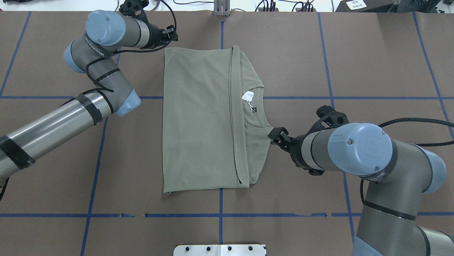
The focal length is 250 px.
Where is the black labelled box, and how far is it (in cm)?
(352, 6), 110.0 cm
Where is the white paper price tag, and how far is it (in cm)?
(248, 96), 89.7 cm
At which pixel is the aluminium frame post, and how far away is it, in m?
(221, 8), 0.991 m
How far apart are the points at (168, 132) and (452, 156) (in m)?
0.953
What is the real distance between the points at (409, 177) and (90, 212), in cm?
81.6
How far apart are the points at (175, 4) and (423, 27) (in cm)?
109.3
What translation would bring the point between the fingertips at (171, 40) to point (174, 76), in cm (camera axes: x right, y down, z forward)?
0.3, 11.7, 4.4
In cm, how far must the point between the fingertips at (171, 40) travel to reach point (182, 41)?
12.7
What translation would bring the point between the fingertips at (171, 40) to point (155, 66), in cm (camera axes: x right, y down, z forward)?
-7.8, 7.3, 7.6
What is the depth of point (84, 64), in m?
0.617
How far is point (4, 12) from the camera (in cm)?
103.6
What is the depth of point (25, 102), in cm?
88.9
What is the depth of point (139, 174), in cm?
79.7
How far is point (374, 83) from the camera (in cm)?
93.0
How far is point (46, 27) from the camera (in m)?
1.000
